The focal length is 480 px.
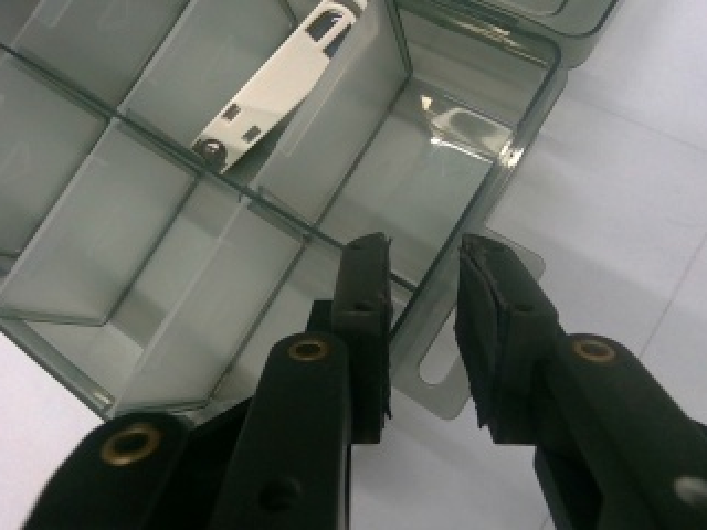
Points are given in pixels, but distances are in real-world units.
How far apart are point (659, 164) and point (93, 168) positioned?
0.520ft

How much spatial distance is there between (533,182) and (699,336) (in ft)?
0.201

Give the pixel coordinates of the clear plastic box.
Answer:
(438, 221)

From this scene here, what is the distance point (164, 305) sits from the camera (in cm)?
16.7

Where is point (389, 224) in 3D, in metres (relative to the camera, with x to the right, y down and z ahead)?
(0.012, -0.013, 0.150)

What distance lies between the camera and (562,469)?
0.064 m

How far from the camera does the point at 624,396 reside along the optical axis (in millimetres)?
59

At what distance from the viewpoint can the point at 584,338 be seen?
71 millimetres

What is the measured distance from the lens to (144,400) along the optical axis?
0.410 ft

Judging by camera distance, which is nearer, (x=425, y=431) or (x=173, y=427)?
(x=173, y=427)

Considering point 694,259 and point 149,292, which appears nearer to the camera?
point 694,259

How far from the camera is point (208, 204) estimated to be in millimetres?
169

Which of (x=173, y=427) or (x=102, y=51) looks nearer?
(x=173, y=427)

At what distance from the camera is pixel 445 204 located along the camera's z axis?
146 mm

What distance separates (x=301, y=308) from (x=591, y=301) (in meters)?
0.086

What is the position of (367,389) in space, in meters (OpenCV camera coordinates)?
(0.002, 0.020, 0.077)

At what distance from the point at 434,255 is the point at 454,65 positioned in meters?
0.063

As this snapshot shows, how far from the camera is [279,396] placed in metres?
0.062
